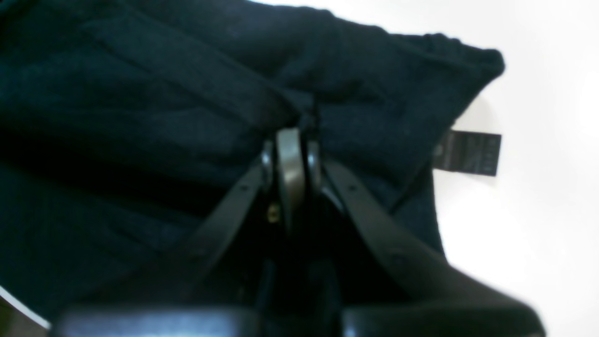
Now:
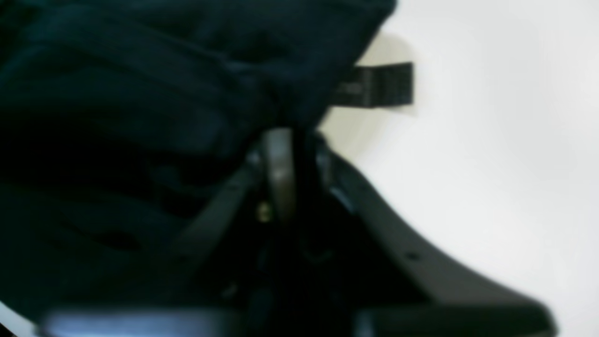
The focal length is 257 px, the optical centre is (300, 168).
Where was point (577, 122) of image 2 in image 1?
[590, 180]
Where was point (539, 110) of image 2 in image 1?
[561, 166]
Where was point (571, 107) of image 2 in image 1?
[587, 167]
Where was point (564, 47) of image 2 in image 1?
[589, 113]
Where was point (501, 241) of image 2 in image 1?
[514, 275]
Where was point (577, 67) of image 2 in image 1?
out of view
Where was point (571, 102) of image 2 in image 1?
[588, 162]
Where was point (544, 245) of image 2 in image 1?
[549, 283]
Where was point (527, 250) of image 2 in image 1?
[534, 285]
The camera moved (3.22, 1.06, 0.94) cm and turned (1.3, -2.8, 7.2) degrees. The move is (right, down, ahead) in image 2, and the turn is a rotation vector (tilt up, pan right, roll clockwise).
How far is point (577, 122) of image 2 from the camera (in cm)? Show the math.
Match in image 1: (590, 180)
Lens distortion: too large to triangulate
Estimated depth ≈ 11.5 cm
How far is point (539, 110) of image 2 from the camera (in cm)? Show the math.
Match in image 1: (561, 166)
Lens distortion: small
With the camera's turn undone = (561, 166) rotated by (-1.3, 2.8, -7.2) degrees = (585, 137)
Disparity in x = 585 − 539 = 46 px
Pixels from centre = 585 − 300 = 285 px
Depth = (focal length × move right − pixels from centre × move ahead) / disparity = (257 × 3.22 − 285 × 0.94) / 46 = (827.54 − 267.9) / 46 = 559.64 / 46 = 12.2 cm
